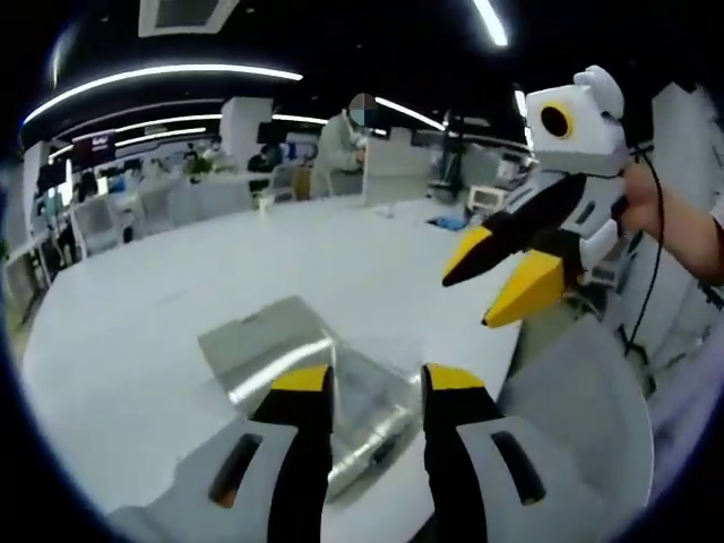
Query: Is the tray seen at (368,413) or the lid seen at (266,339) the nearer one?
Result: The tray.
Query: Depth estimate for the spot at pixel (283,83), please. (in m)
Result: Approx. 3.946 m.
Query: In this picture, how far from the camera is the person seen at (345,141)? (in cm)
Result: Approx. 144.8 cm.
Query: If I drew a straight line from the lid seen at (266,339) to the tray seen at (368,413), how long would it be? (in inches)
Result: Approx. 6.1 in.
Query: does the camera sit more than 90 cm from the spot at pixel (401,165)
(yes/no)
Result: Yes.
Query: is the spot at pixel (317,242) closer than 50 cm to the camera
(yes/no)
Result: No.
